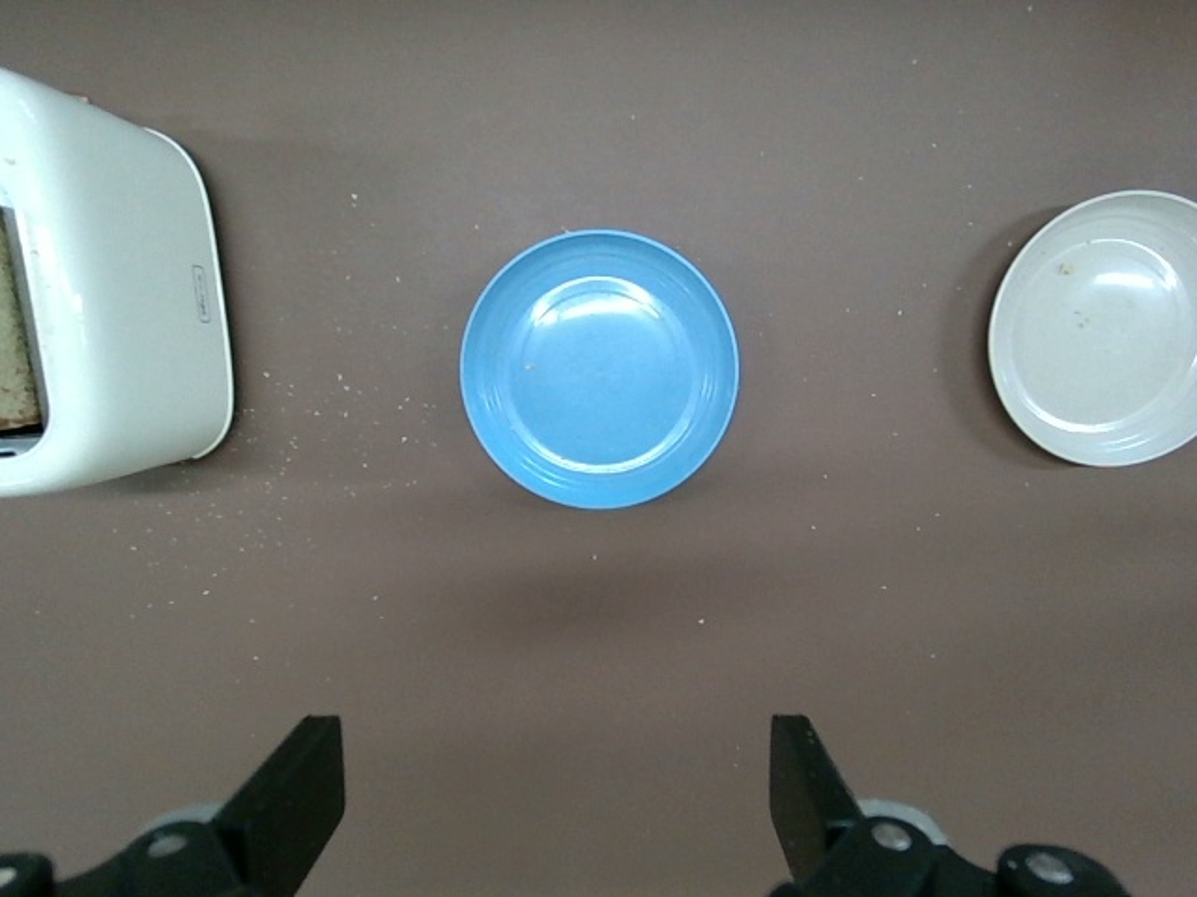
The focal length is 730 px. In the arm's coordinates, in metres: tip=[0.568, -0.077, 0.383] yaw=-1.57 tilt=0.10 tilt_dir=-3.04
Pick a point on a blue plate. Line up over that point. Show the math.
Blue plate: at (601, 359)
Where the gripper would land: (585, 443)
Gap right in the picture ≈ 0.013 m
Gap up in the picture ≈ 0.062 m
Picture right, in the arm's axes = (cos(yaw), sin(yaw)) = (cos(-1.57), sin(-1.57)) = (0.001, -1.000)
Picture up, in the arm's axes = (-sin(yaw), cos(yaw)) = (1.000, 0.001)
Move = gap right · picture right + gap up · picture up = 0.013 · (0.001, -1.000) + 0.062 · (1.000, 0.001) = (0.062, -0.013) m
New position = tip + move = (0.568, -0.077) + (0.062, -0.013) = (0.630, -0.090) m
Distance to move = √(0.062² + (-0.013)²) = 0.063 m
Lined up before moving (within 0.02 m)? 0.063 ≥ 0.02, so no
